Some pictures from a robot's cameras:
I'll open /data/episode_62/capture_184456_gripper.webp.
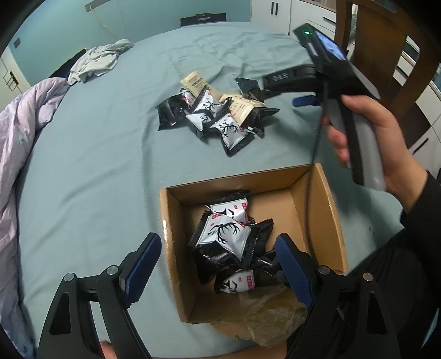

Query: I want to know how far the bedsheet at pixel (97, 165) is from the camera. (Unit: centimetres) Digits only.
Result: 25.7
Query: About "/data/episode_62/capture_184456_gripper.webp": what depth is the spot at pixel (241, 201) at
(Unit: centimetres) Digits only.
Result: 19.5
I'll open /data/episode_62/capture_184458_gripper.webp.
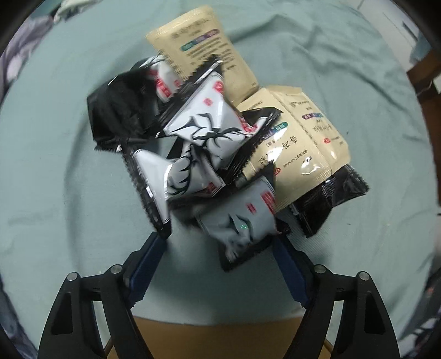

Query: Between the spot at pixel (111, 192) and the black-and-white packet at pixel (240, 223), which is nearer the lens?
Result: black-and-white packet at pixel (240, 223)
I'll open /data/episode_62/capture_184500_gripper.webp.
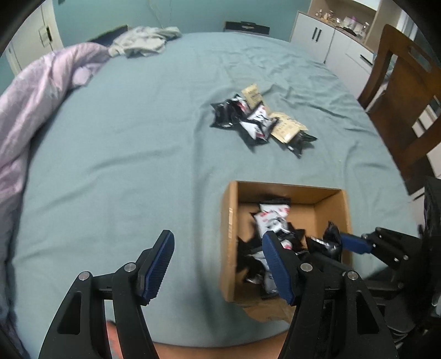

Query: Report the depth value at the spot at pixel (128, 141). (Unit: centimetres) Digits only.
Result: 28.6
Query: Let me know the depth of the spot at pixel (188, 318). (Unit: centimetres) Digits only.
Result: 18.4
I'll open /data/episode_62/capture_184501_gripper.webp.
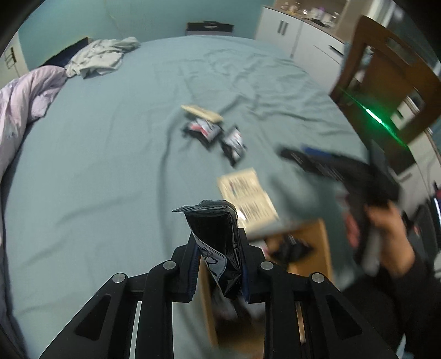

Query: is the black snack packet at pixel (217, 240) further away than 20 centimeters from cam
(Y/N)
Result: N
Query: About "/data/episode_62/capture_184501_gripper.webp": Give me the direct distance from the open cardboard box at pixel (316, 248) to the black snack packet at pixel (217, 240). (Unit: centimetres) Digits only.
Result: 19.4
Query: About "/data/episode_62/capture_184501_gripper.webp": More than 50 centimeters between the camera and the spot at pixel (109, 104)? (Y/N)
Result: N
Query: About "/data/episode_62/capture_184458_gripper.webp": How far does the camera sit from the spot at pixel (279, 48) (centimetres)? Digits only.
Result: 11.2
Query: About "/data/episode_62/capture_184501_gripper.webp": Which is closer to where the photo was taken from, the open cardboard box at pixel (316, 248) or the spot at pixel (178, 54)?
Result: open cardboard box at pixel (316, 248)
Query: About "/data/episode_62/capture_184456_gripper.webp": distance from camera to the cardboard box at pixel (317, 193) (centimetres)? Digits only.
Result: 17.3
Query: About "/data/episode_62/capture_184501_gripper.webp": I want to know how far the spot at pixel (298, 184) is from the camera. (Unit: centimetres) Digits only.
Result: 30.5
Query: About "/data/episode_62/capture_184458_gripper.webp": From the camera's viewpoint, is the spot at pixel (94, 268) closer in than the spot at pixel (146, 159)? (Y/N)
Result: N
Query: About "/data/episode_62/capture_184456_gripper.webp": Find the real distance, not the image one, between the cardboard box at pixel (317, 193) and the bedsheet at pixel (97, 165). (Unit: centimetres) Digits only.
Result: 35.4
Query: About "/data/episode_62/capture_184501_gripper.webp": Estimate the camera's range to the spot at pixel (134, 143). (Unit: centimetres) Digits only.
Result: 28.7
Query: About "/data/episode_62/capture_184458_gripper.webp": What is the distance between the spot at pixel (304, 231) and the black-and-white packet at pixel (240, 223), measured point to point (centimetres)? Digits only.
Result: 5.8
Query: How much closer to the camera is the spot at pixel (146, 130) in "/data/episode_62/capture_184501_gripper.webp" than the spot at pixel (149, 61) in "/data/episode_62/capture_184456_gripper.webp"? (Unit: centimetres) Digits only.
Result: 10.3
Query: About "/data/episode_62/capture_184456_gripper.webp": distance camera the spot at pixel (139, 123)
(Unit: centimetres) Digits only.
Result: 28.7
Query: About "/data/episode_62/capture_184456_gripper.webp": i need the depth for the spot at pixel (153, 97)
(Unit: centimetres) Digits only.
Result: 31.7
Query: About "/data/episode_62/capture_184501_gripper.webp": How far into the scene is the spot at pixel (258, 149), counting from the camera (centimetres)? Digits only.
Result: 32.1
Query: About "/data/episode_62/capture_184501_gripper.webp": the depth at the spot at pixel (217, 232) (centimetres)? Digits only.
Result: 8.2
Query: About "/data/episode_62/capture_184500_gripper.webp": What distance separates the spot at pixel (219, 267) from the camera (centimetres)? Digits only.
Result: 21.7
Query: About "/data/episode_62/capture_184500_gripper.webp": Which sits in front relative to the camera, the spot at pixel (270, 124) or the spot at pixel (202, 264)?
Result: spot at pixel (202, 264)
